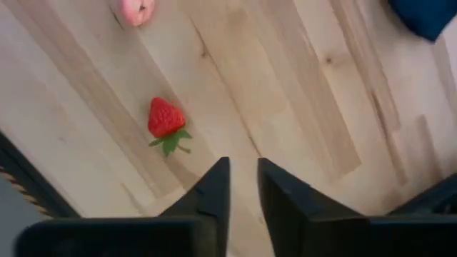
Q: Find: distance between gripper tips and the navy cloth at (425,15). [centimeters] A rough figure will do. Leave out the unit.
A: 25
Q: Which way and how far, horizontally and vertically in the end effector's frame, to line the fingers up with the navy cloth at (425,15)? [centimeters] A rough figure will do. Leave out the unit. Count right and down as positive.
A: [18, -8]
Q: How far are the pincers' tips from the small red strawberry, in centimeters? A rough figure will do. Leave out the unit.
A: 11
